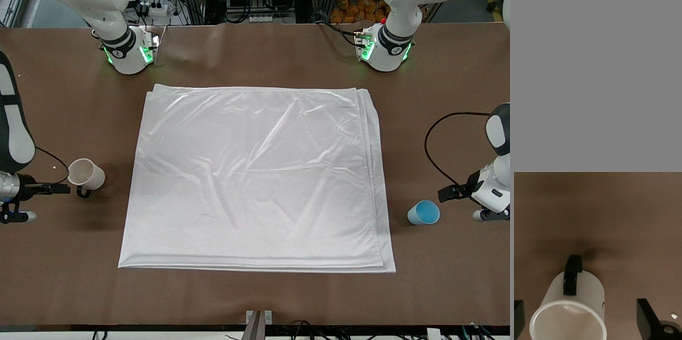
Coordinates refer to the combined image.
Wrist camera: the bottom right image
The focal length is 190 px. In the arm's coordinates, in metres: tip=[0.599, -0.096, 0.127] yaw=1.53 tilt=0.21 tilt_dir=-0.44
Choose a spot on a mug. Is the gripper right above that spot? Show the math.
Mug: pixel (578, 311)
Where the gripper would land: (592, 245)
Error right in the picture ~ -0.026 m
Error up in the picture ~ -0.116 m
Picture right, in the arm's axes = (cos(yaw), sin(yaw)) = (cos(1.53), sin(1.53)) = (0.041, 0.999)
Picture up, in the arm's axes = (-sin(yaw), cos(yaw)) = (-0.999, 0.041)
Move = error right * picture right + error up * picture up = -0.026 * (0.041, 0.999) + (-0.116) * (-0.999, 0.041) = (0.115, -0.031) m
Goal = tip + move = (0.599, -0.096) + (0.115, -0.031) = (0.714, -0.127) m
Length of the move = sqrt(0.115**2 + (-0.031)**2) = 0.119 m
Lined up (within 0.02 m)? 0.119 >= 0.02, so no
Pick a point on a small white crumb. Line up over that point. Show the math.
Small white crumb: pixel (674, 316)
Where the gripper would land: (592, 245)
Error right in the picture ~ 0.135 m
Error up in the picture ~ -0.127 m
Picture right, in the arm's axes = (cos(yaw), sin(yaw)) = (cos(1.53), sin(1.53)) = (0.041, 0.999)
Picture up, in the arm's axes = (-sin(yaw), cos(yaw)) = (-0.999, 0.041)
Move = error right * picture right + error up * picture up = 0.135 * (0.041, 0.999) + (-0.127) * (-0.999, 0.041) = (0.132, 0.130) m
Goal = tip + move = (0.599, -0.096) + (0.132, 0.130) = (0.731, 0.034) m
Length of the move = sqrt(0.132**2 + 0.130**2) = 0.185 m
Lined up already (within 0.02 m)? 0.185 >= 0.02, so no
